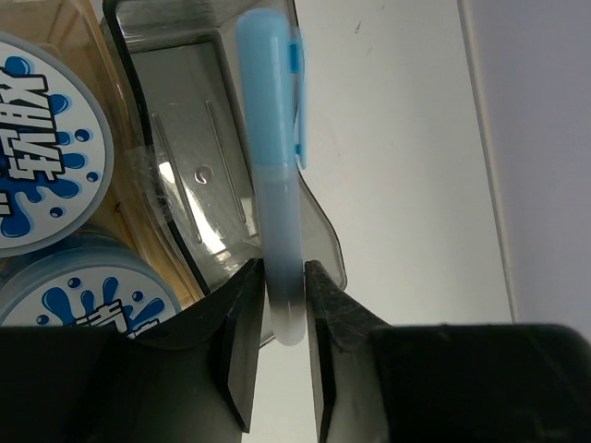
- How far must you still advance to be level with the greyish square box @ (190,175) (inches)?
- Roughly 2.9 in.
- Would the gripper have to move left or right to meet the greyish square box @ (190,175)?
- Left.
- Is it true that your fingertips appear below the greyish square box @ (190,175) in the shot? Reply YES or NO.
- YES.
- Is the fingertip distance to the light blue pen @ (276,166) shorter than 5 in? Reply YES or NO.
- YES.
